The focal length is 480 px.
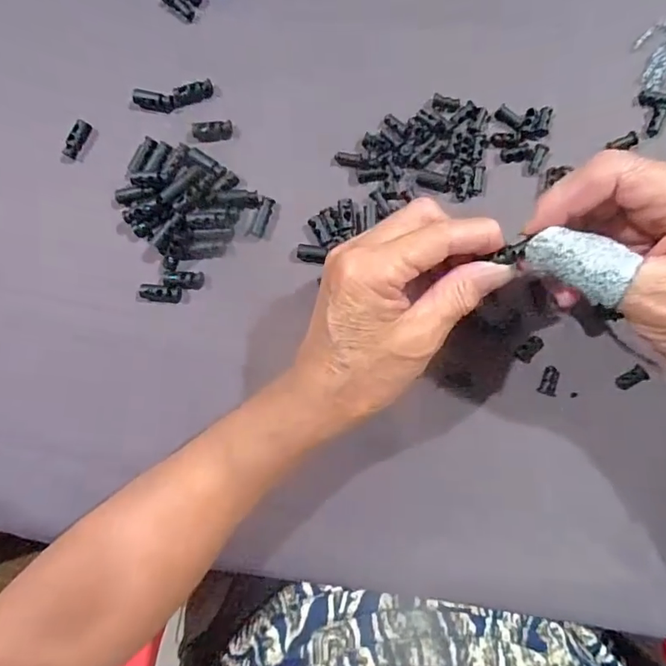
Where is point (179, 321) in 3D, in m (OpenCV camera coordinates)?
(-0.178, -0.014, 0.558)

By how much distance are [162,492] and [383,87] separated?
25.23 inches

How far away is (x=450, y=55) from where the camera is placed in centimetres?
66.4

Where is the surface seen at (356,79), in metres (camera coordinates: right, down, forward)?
(0.033, -0.360, 0.683)

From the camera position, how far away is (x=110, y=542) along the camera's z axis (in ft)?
0.811

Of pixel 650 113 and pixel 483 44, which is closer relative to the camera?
pixel 650 113

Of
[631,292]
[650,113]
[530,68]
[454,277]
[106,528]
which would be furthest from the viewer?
[530,68]

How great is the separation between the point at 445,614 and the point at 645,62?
13.86 inches

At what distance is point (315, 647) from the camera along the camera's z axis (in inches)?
10.76

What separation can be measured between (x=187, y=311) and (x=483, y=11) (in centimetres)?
54.2

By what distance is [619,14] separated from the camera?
56.3cm

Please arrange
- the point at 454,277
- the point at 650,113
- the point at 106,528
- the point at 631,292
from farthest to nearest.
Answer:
1. the point at 650,113
2. the point at 106,528
3. the point at 454,277
4. the point at 631,292

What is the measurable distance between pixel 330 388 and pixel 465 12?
24.96 inches

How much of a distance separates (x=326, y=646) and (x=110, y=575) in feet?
0.412

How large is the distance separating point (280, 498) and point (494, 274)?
6.83 inches

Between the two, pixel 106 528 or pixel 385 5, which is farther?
pixel 385 5

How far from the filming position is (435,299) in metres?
0.226

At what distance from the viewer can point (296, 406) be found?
0.232 meters

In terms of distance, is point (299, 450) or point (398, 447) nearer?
point (299, 450)

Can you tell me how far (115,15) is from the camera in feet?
1.521

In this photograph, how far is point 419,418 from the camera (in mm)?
288

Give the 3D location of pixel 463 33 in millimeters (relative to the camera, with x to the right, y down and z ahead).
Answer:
(176, -402, 647)

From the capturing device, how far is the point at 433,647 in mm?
255
